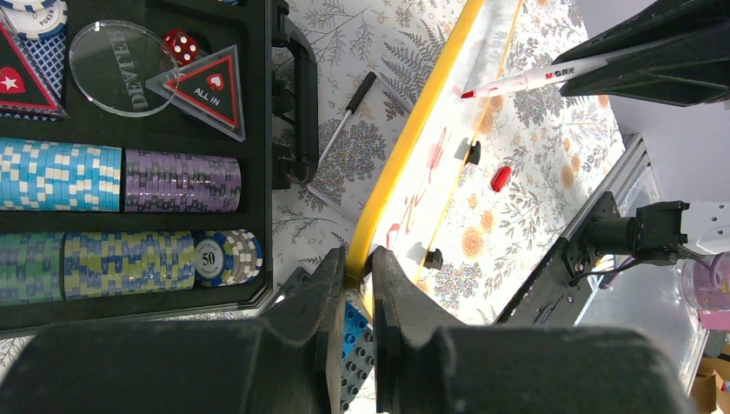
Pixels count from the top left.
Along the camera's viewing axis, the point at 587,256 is 612 mm out.
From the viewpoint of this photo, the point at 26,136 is 208 mm away.
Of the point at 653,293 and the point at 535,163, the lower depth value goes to the point at 535,163.
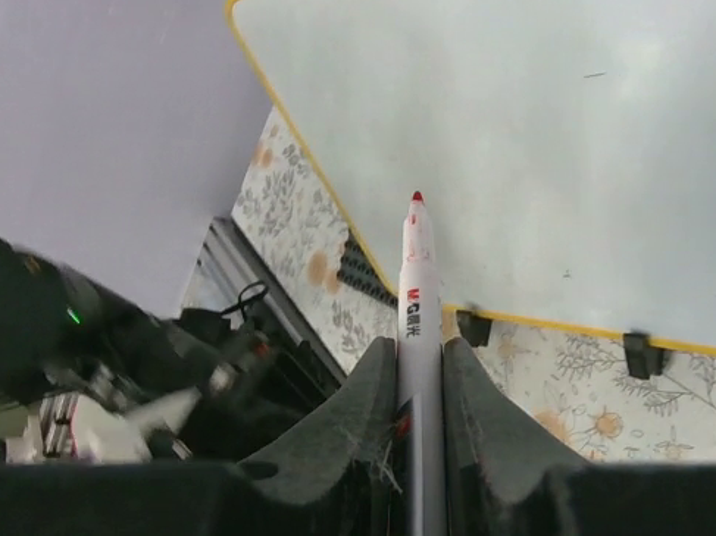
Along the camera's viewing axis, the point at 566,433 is 437 mm out.
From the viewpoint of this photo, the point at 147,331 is 360 mm away.
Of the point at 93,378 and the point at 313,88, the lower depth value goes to the point at 93,378.
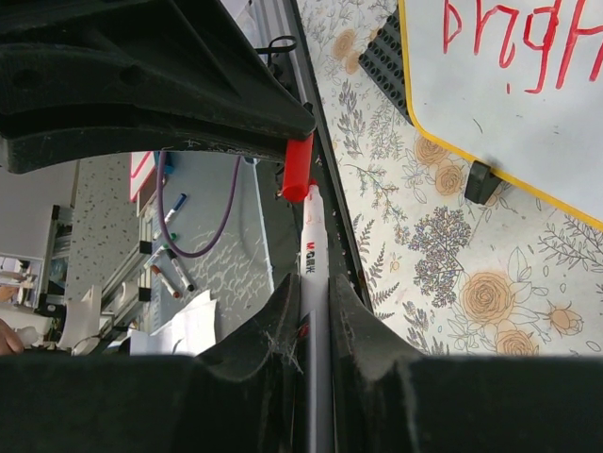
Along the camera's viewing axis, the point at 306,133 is 187 mm out.
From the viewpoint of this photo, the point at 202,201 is 726 mm away.
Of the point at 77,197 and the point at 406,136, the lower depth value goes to the point at 406,136.
